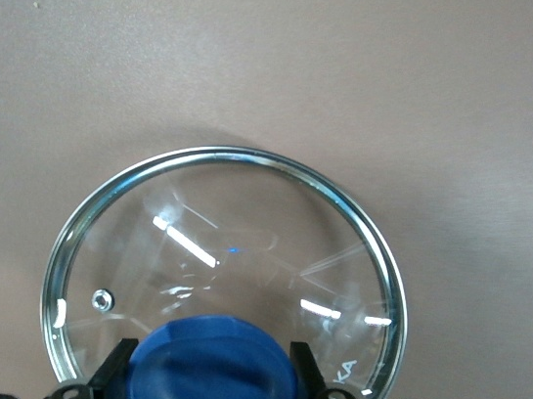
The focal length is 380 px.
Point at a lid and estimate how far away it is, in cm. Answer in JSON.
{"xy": [238, 232], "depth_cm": 20.6}
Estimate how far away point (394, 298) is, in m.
0.207
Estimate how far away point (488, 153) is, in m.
0.186
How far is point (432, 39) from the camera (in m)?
0.176
